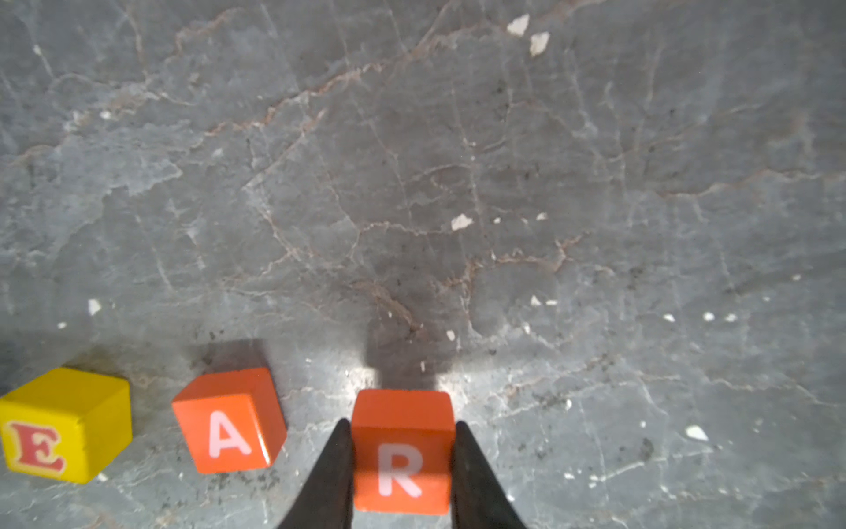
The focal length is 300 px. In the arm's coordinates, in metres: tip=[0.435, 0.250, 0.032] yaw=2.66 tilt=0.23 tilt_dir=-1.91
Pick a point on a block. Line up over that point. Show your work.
Block: at (66, 417)
Going straight down, the gripper lands at: (409, 433)
Gap right in the picture ≈ -0.115 m
Gap up in the picture ≈ 0.001 m
Picture right, in the arm's axes = (cos(yaw), sin(yaw)) = (cos(2.66), sin(2.66)) = (-0.886, 0.463)
Picture up, in the arm's axes = (-sin(yaw), cos(yaw)) = (-0.463, -0.886)
Move = gap right × picture right + gap up × picture up = -0.115 × (-0.886, 0.463) + 0.001 × (-0.463, -0.886) = (0.101, -0.054) m
Target = tip + move = (0.435, 0.250) + (0.101, -0.054) = (0.536, 0.196) m
Distance to move = √(0.101² + (-0.054)²) = 0.115 m
Lined up before moving (within 0.02 m)? 0.115 ≥ 0.02, so no
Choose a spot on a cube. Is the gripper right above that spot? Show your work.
Cube: at (227, 410)
Going straight down, the gripper lands at: (409, 433)
Gap right in the picture ≈ -0.062 m
Gap up in the picture ≈ 0.002 m
Picture right, in the arm's axes = (cos(yaw), sin(yaw)) = (cos(2.66), sin(2.66)) = (-0.886, 0.463)
Picture up, in the arm's axes = (-sin(yaw), cos(yaw)) = (-0.463, -0.886)
Move = gap right × picture right + gap up × picture up = -0.062 × (-0.886, 0.463) + 0.002 × (-0.463, -0.886) = (0.054, -0.030) m
Target = tip + move = (0.435, 0.250) + (0.054, -0.030) = (0.489, 0.220) m
Distance to move = √(0.054² + (-0.030)²) = 0.062 m
Lined up (within 0.02 m)? 0.062 ≥ 0.02, so no
